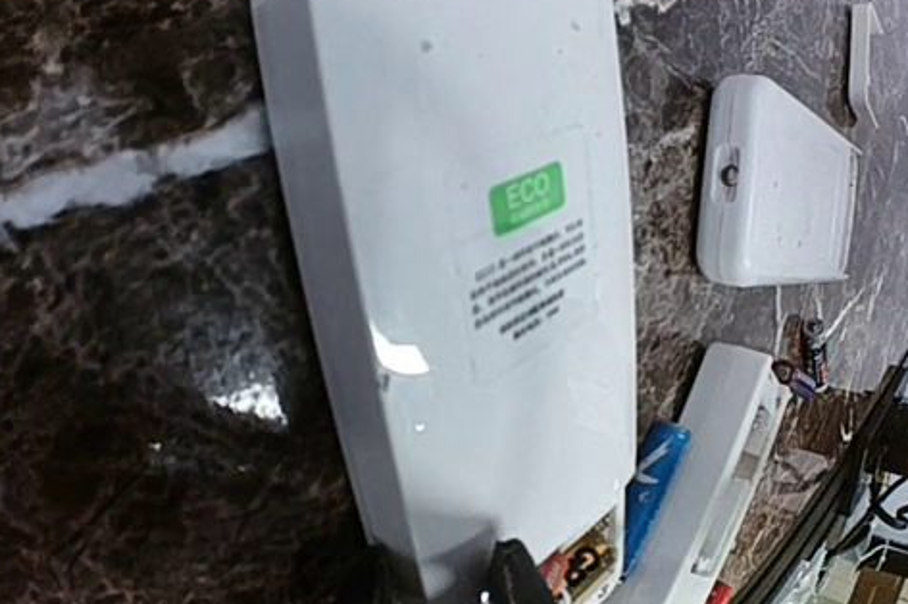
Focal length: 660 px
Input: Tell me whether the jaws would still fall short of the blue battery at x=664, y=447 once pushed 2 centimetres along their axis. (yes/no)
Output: Yes
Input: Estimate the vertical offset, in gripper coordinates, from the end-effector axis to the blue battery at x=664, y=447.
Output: Down: 0.025 metres
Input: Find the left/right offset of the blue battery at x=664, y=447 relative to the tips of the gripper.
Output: Right: 0.056 metres
